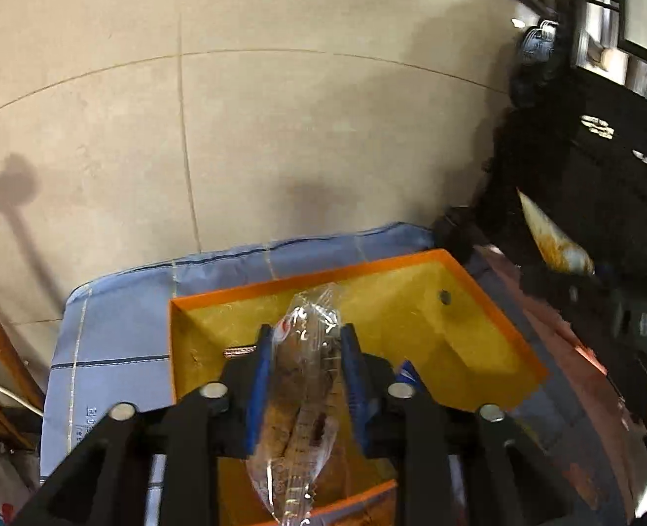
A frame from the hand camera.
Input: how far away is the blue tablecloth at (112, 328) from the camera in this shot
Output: approx. 332 mm
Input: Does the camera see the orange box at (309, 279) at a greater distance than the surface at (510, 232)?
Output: no
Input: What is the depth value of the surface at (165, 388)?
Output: approx. 291 mm
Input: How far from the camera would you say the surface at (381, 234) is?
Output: approx. 512 mm
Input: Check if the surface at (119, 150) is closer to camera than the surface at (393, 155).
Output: yes
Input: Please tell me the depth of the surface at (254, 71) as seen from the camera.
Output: approx. 291 mm
